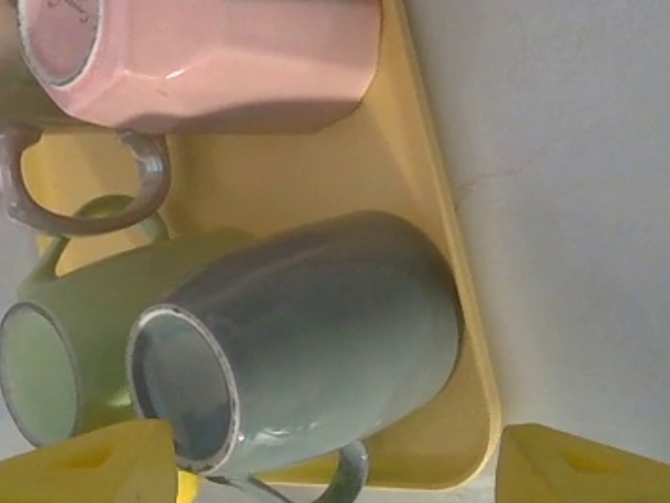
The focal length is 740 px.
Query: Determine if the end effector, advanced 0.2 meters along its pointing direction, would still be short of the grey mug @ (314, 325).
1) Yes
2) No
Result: 2) No
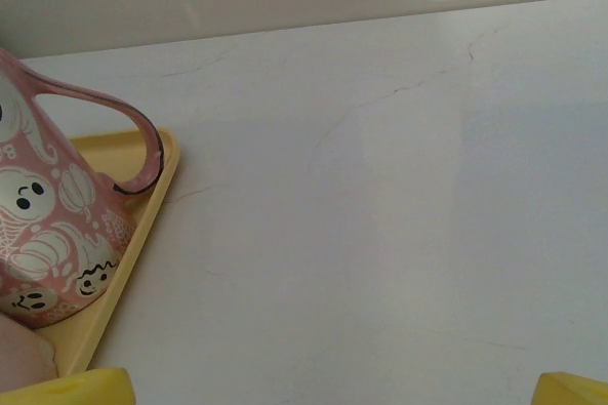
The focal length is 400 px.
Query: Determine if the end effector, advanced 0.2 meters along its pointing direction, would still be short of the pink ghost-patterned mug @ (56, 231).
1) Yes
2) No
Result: 2) No
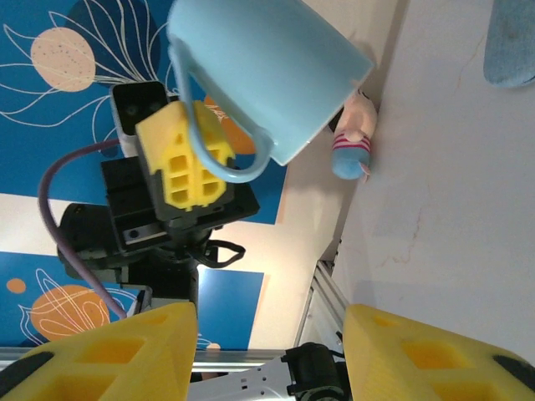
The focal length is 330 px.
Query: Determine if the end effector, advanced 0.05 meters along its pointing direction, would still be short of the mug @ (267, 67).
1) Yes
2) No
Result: 1) Yes
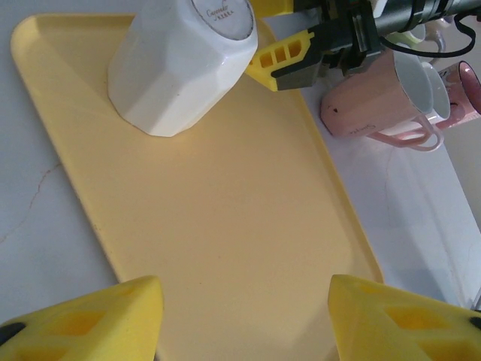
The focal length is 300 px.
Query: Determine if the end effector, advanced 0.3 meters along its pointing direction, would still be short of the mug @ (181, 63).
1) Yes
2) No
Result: 2) No
